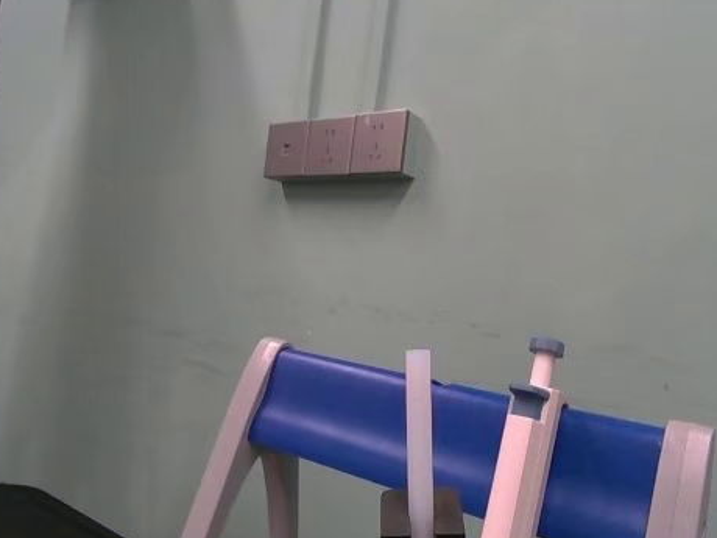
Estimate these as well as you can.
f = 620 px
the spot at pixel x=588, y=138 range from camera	71 cm
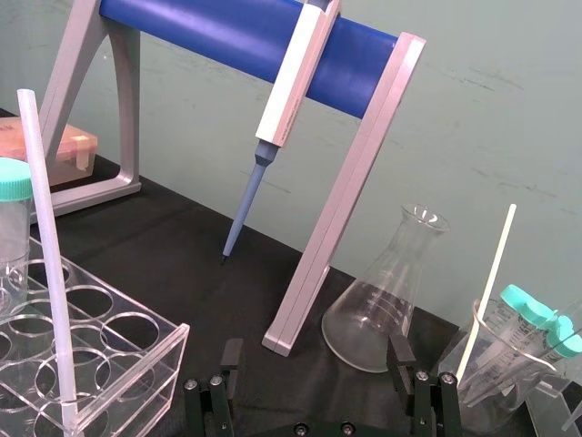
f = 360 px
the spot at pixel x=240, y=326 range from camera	33 cm
